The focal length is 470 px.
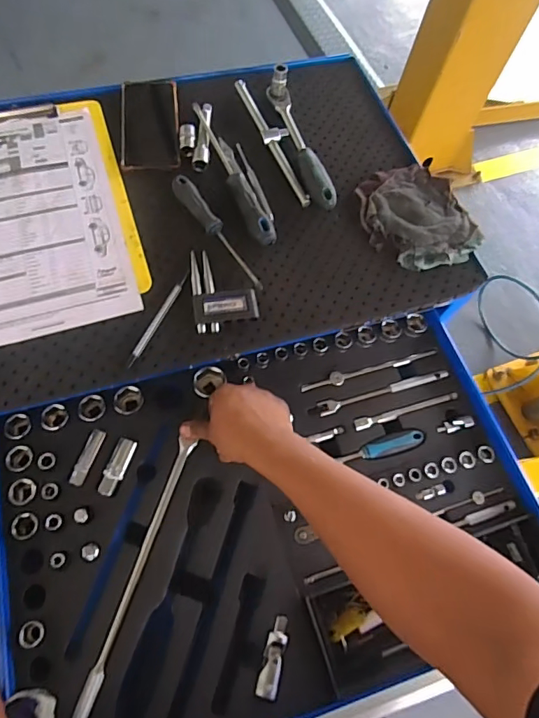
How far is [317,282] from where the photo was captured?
0.582m

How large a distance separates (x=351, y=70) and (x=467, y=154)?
1305mm

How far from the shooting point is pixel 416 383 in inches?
25.05

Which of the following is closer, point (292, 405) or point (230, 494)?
point (230, 494)

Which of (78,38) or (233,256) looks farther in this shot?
(78,38)

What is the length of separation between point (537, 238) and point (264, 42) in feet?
5.028

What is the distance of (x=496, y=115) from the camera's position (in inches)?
85.25

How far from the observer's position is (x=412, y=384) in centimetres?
63.4

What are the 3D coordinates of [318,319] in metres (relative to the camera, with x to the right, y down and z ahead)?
(0.058, -0.048, 0.563)

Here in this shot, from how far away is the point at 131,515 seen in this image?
534mm

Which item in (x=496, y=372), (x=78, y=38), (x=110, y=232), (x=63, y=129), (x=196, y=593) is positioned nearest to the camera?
(x=196, y=593)

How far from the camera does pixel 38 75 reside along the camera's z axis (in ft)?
6.684

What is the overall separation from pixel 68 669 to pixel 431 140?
6.592 feet

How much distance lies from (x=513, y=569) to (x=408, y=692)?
0.213 metres

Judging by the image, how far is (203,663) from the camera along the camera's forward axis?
49.0 cm

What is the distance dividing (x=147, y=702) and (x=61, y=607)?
0.124m

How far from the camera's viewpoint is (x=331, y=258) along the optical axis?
0.598 meters

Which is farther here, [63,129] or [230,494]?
[63,129]

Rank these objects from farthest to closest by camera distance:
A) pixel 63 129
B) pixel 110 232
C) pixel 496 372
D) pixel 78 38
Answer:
pixel 78 38, pixel 496 372, pixel 63 129, pixel 110 232

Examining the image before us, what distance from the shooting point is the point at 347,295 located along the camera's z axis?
580 millimetres

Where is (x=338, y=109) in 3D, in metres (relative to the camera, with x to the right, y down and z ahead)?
(0.107, -0.386, 0.714)

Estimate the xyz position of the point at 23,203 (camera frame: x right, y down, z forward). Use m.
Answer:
(-0.312, -0.197, 0.576)

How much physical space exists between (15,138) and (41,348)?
0.326m
